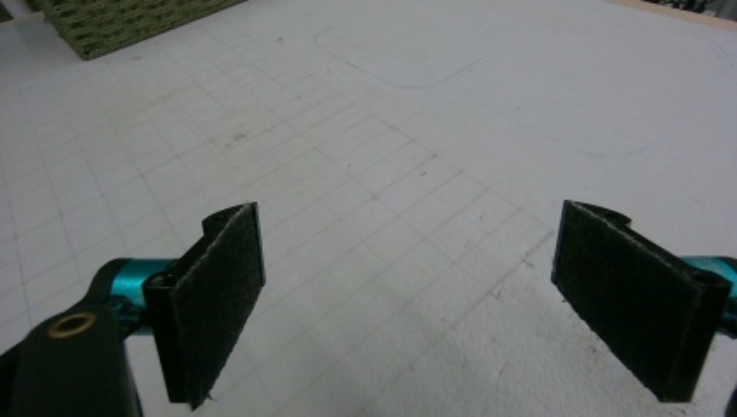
<question>the depth at the spot at pixel (207, 26)? Use cm. Leave out the unit.</question>
<answer>38.4</answer>
<question>the depth at the spot at pixel (663, 186)? Use cm. Leave out the unit.</question>
<answer>19.2</answer>
<question>the depth at the spot at pixel (339, 79)? Use cm. Leave out the unit.</question>
<answer>29.1</answer>
<question>the depth at the spot at pixel (572, 225)? Use cm. Leave out the unit.</question>
<answer>9.3</answer>
<question>the depth at the spot at pixel (445, 103)? Use cm. Leave out the unit.</question>
<answer>25.8</answer>
